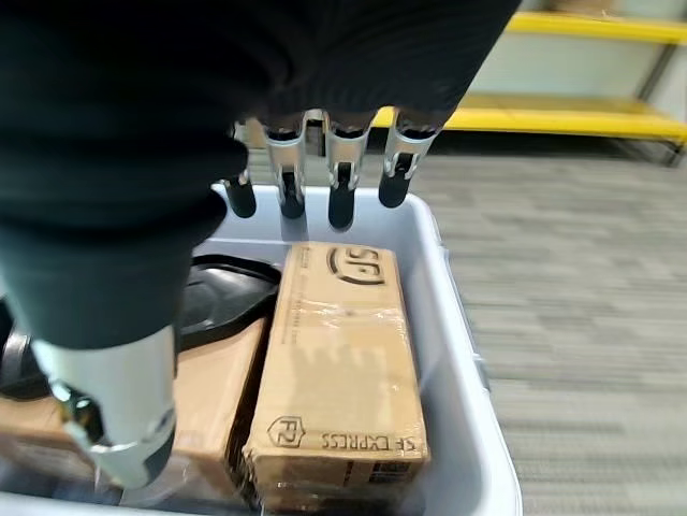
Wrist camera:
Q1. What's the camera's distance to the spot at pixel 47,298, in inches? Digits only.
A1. 2.5

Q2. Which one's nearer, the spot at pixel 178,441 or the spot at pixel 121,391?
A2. spot at pixel 121,391

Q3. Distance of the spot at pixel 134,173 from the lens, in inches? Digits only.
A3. 2.0

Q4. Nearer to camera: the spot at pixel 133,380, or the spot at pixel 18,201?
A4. spot at pixel 18,201

